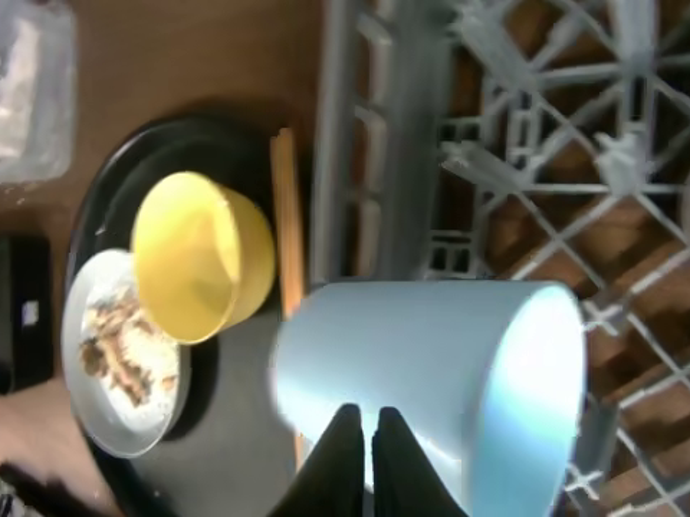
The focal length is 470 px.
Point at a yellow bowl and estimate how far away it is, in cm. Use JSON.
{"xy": [201, 246], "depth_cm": 37.9}
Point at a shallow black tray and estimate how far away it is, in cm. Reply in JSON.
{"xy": [217, 471], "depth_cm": 37.5}
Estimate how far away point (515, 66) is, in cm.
22.1
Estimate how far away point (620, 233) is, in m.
0.22
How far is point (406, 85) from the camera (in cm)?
23.1
